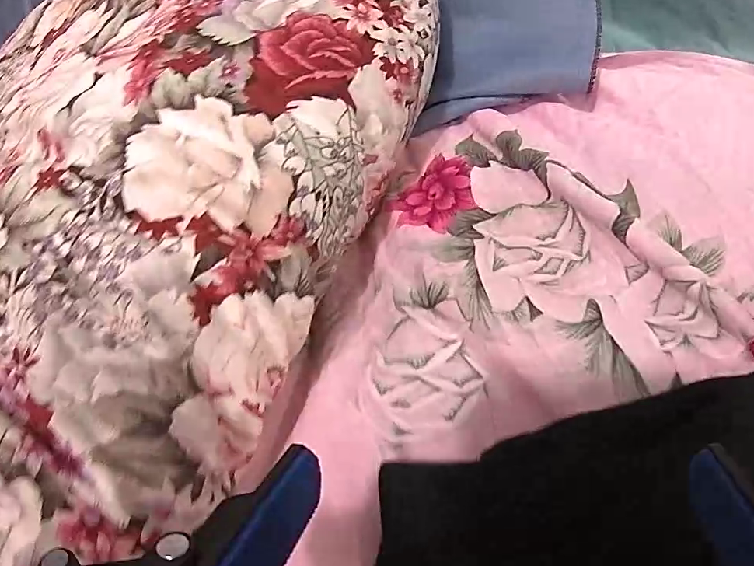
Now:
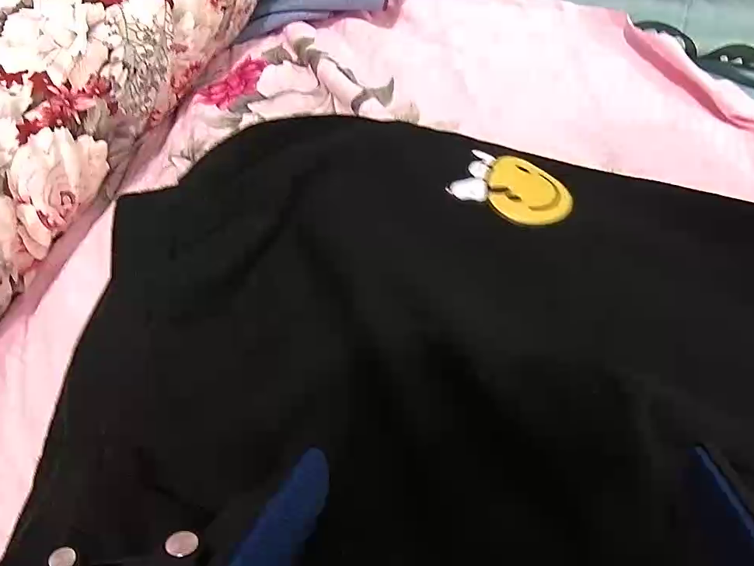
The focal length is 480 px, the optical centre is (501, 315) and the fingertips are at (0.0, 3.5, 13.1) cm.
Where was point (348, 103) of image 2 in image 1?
[606, 223]
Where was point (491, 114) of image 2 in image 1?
[745, 218]
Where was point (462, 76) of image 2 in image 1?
[696, 171]
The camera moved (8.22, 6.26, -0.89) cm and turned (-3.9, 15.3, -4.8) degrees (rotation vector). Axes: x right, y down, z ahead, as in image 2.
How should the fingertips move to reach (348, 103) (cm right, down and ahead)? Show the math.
In image 1: (606, 223)
Lens distortion: too large to triangulate
Estimated depth ≈ 25.4 cm
Right of the camera ≈ -9.0 cm
Down from the camera ≈ -12.6 cm
From the fingertips = (right, down, depth) - fingertips = (-9.0, -12.6, 25.4) - (0.0, 3.5, 13.1) = (-9.0, -16.1, 12.3) cm
Between the fingers? no
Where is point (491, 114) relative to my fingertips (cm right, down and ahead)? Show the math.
In image 1: (745, 218)
Lens distortion: too large to triangulate
Estimated depth ≈ 27.6 cm
Right of the camera ≈ -0.6 cm
Down from the camera ≈ -12.3 cm
From the fingertips = (right, down, depth) - fingertips = (-0.6, -12.3, 27.6) - (0.0, 3.5, 13.1) = (-0.6, -15.8, 14.5) cm
Between the fingers? no
